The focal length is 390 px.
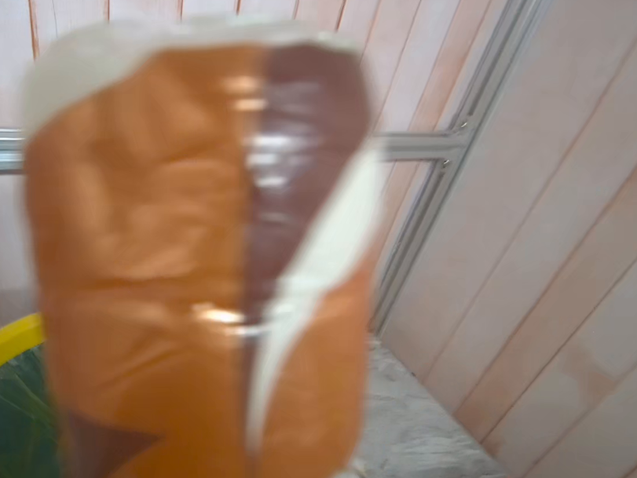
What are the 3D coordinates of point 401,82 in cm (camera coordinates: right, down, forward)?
(10.7, -20.7, 60.9)

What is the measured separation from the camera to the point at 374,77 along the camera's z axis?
22.67 inches

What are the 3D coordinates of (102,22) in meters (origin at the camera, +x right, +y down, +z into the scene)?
(-0.206, -0.195, 0.338)

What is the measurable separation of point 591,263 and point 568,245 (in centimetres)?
3.3

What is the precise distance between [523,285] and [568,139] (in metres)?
0.203

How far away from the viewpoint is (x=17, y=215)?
14.32 inches

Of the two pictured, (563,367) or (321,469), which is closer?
(321,469)

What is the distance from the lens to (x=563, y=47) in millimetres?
631

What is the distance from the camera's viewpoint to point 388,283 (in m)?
0.853

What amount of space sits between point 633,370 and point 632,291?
0.096 m

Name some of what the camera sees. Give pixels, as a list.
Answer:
- bottle (198, 281)

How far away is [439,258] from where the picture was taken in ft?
2.608

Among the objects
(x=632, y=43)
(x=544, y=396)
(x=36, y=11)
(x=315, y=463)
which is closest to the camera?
(x=315, y=463)

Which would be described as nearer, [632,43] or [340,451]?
[340,451]

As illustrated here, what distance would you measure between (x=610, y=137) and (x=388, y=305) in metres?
0.424

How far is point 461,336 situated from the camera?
2.580 ft

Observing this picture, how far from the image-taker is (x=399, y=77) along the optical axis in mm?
601

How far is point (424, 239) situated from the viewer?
0.802 m
